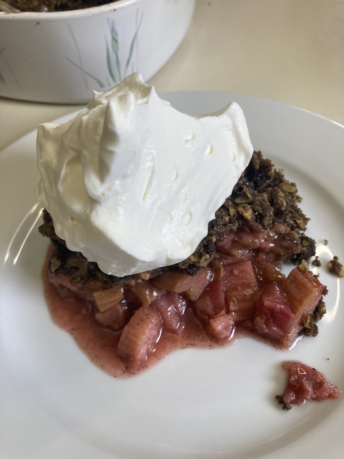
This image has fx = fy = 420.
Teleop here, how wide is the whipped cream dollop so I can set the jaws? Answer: 0.073m
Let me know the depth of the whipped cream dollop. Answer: 0.138m
